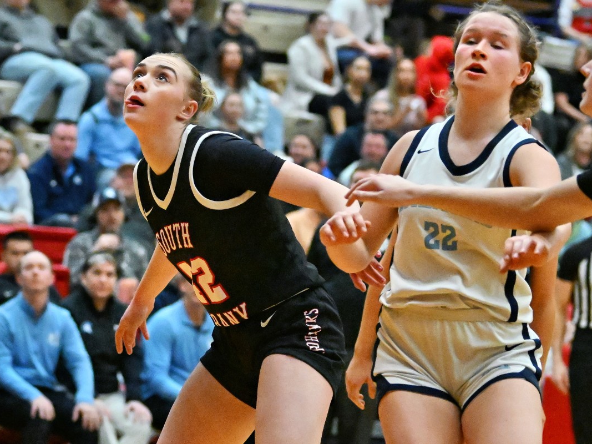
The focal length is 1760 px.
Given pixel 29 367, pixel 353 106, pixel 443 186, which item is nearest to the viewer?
pixel 443 186

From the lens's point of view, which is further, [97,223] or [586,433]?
[97,223]

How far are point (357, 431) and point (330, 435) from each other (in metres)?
0.79

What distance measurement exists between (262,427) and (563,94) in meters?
17.4

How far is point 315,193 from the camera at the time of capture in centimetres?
603

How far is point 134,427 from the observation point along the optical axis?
40.3ft

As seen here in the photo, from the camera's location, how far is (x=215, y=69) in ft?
63.1

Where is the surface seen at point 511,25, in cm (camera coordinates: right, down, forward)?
(77, -70, 625)

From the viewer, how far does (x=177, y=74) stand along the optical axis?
22.7 ft

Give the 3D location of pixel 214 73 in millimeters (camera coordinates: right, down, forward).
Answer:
(-886, -1623, 19222)

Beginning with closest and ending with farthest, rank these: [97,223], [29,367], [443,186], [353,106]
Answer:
1. [443,186]
2. [29,367]
3. [97,223]
4. [353,106]

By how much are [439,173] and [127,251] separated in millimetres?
8719

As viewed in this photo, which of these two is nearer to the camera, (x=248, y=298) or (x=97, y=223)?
(x=248, y=298)

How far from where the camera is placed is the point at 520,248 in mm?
5214

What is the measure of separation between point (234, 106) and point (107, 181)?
1818 millimetres

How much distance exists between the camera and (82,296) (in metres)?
13.0

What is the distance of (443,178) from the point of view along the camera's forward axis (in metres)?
6.11

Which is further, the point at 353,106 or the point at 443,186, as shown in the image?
the point at 353,106

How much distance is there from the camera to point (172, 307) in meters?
13.1

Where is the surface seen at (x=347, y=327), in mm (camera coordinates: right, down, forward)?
(360, 741, 12386)

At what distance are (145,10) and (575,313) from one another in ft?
34.8

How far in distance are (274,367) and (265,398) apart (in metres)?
0.14

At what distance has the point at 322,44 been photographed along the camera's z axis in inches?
865
